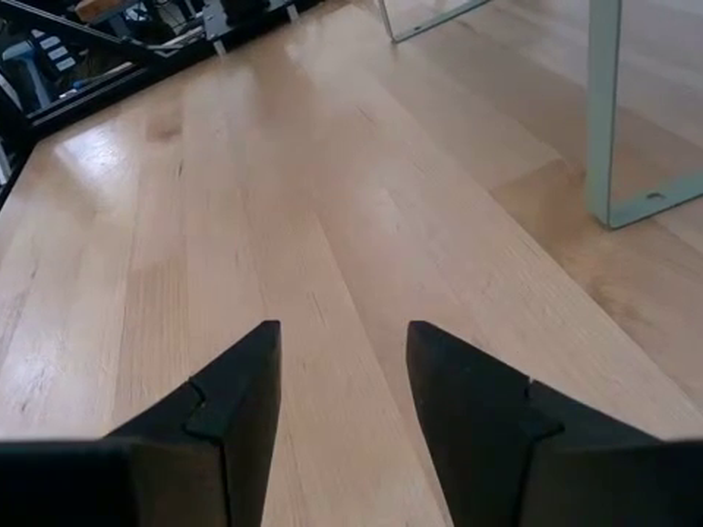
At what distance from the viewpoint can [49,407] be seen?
25.7cm

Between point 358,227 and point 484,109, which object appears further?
point 484,109

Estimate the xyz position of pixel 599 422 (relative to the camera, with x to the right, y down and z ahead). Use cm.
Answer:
(3.3, 2.1, 6.6)

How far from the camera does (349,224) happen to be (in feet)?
0.957

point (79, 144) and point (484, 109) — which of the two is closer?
point (484, 109)

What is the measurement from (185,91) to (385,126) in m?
0.325

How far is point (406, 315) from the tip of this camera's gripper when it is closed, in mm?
125

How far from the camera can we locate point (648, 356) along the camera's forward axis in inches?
7.35

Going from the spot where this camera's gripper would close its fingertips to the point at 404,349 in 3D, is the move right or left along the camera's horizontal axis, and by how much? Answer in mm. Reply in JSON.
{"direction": "right", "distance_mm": 24}

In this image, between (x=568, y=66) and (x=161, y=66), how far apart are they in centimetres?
51.7

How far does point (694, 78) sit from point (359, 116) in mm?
212

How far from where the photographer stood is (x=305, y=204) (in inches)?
12.63

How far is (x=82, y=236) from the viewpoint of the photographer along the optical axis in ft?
1.277

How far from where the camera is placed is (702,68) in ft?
0.965

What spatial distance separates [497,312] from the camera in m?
0.218

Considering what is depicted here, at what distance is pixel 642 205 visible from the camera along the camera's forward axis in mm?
234

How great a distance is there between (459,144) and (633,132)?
0.309ft

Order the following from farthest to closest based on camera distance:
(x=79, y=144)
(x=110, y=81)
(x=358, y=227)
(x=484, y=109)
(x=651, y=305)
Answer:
(x=110, y=81) > (x=79, y=144) > (x=484, y=109) > (x=358, y=227) > (x=651, y=305)

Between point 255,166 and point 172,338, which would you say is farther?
point 255,166

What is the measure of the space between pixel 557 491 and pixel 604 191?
192 mm

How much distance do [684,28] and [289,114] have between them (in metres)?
0.289

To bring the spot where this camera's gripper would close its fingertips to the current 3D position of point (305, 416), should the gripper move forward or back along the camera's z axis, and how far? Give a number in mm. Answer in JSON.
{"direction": "forward", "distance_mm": 99}

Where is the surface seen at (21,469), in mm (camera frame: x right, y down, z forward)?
(-23, 15, 31)

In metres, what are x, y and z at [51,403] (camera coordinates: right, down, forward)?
(-0.174, 0.081, 0.259)

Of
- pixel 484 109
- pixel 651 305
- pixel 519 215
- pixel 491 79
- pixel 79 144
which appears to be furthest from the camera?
pixel 79 144

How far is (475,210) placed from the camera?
0.268 meters

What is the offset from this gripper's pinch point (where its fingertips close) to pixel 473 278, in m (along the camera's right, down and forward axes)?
(0.058, -0.011, 0.125)
